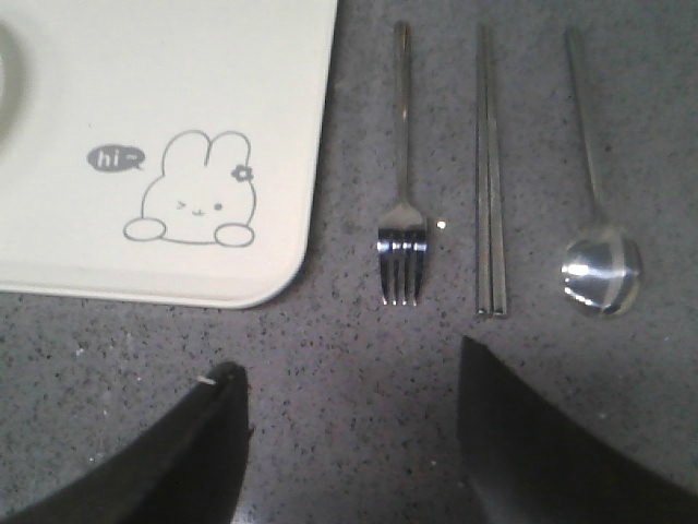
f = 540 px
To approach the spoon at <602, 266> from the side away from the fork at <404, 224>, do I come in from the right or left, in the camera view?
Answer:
Right
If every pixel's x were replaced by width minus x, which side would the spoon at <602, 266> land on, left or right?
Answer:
Left
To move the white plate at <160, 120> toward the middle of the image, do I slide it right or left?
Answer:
Right
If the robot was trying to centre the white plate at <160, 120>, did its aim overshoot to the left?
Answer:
No
